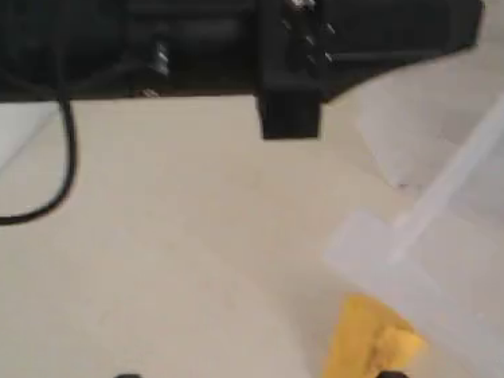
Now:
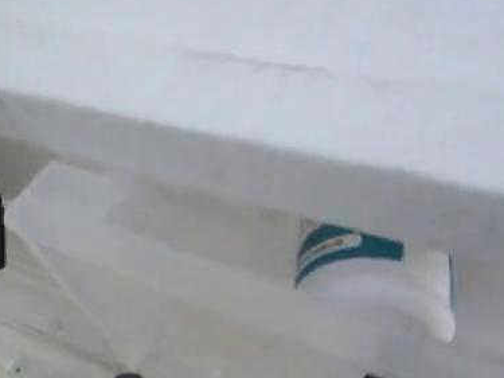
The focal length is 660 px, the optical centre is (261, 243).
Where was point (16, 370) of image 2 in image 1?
[399, 186]
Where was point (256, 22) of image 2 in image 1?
out of view
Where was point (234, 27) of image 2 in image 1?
out of view
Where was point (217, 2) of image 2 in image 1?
out of view
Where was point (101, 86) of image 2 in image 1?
out of view
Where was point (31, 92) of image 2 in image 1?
out of view
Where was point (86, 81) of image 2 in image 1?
out of view
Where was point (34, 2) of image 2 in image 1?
out of view
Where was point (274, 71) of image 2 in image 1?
out of view
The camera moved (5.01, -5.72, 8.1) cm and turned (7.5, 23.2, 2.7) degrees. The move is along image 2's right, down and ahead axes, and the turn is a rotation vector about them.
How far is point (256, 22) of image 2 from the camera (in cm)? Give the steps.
Same point in image 1: out of view, so can't triangulate
Depth by eye ≈ 13.5 cm
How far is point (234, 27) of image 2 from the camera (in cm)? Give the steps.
Same point in image 1: out of view, so can't triangulate
Depth by eye ≈ 13.6 cm
